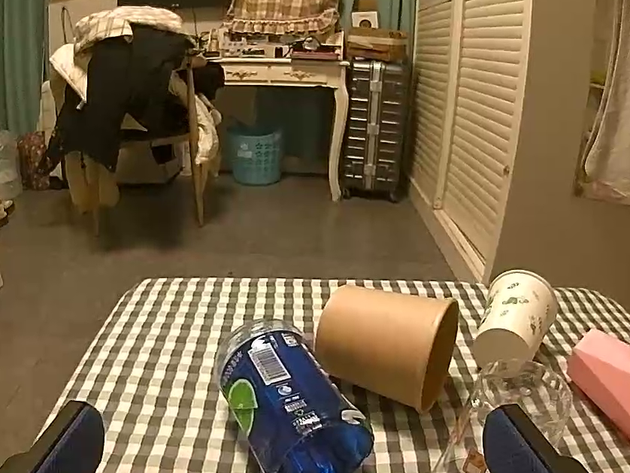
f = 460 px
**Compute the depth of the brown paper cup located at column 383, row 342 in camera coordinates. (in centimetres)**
About 30.2 cm.

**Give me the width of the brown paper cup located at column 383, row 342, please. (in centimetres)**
Roughly 7.1 cm.

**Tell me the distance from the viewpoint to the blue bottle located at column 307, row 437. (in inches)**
The depth is 9.2 in.

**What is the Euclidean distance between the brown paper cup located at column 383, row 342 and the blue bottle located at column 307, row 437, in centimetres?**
That's roughly 9.5 cm.

